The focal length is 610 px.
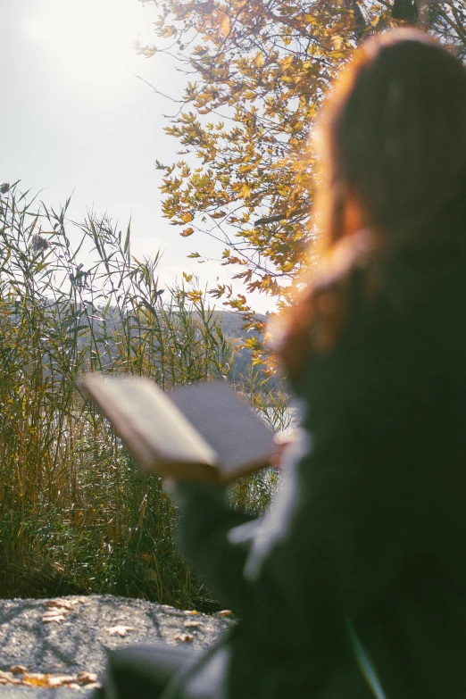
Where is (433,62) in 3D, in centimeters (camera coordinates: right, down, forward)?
(26, -37, 79)

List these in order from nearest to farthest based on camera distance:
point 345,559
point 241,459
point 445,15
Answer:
1. point 345,559
2. point 241,459
3. point 445,15

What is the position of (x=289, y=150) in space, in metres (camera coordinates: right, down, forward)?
(0.32, -1.13, 3.49)

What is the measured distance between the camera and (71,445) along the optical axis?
143 inches

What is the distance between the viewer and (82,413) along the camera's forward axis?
12.2 ft

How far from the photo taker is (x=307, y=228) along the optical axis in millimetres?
3277

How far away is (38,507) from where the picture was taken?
3.52 meters

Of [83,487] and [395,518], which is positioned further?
[83,487]

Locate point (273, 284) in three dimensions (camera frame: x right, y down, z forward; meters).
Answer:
(0.22, -0.35, 3.33)

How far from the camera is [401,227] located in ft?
2.43

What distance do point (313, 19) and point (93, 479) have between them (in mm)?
2648

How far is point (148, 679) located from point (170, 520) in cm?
233

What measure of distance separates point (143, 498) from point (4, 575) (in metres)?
0.89

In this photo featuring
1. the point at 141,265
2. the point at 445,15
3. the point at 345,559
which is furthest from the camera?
the point at 141,265

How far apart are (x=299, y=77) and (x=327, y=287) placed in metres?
2.58

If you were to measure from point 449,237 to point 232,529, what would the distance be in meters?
0.47

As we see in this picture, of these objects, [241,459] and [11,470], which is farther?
[11,470]

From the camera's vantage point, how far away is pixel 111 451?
3.48 m

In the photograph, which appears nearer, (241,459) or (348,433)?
(348,433)

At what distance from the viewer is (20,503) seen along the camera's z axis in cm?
350

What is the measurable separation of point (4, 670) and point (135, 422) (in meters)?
1.72

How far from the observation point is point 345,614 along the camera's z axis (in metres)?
0.67

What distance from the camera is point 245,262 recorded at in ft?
11.5
